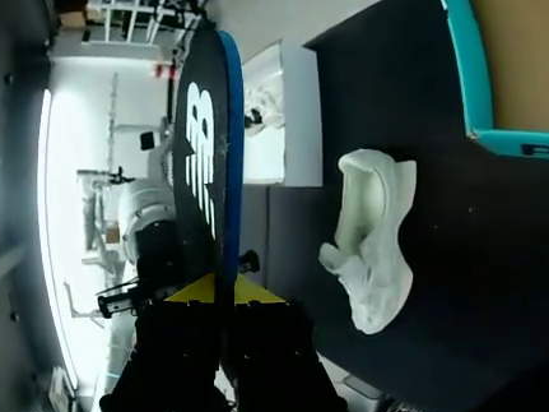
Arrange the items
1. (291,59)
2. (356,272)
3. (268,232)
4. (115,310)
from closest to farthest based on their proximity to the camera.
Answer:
1. (115,310)
2. (356,272)
3. (291,59)
4. (268,232)

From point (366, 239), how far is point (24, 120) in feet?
17.520

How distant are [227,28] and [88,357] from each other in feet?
20.844

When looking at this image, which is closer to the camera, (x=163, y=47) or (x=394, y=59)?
(x=394, y=59)

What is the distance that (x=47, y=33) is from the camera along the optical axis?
2.773 metres

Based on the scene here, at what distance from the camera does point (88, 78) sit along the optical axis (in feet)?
11.704

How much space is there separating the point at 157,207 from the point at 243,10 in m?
2.825

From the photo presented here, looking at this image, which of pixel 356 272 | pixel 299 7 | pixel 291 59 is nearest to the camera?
pixel 356 272

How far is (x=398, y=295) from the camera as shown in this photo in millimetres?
373

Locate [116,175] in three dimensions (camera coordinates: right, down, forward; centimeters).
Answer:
(-97.8, -17.8, 146.9)

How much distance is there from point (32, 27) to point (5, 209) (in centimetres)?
331.5

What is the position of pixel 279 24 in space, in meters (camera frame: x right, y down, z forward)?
(0.099, -1.447, 1.837)

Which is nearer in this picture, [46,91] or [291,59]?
[291,59]

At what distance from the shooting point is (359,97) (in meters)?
0.443

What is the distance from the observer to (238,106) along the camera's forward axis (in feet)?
0.290

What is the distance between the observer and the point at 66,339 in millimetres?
3710

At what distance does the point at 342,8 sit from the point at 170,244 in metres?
1.708

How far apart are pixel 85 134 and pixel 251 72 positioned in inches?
178.58

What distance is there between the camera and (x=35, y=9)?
2045mm

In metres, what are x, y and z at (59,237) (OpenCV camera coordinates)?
(-3.777, 0.691, 3.683)

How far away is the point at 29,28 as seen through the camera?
231.0 cm

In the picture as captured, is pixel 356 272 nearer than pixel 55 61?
Yes

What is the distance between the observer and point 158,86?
169.26 inches
